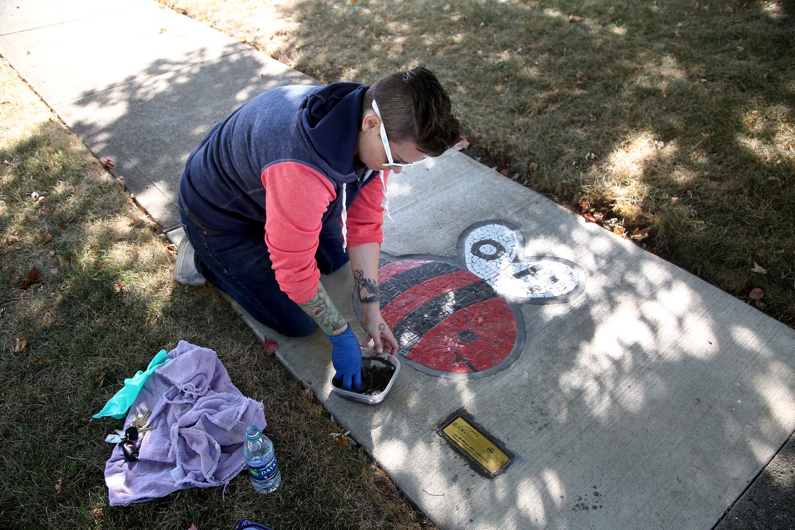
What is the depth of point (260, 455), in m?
2.00
